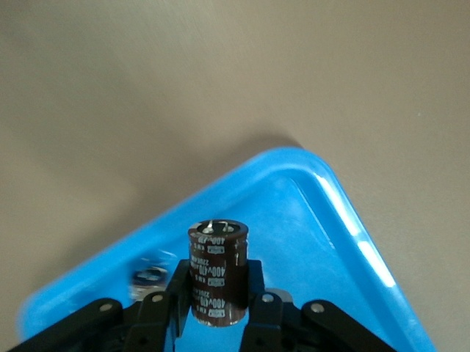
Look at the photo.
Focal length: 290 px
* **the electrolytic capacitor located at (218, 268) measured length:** 52 millimetres
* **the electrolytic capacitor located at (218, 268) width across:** 28 millimetres
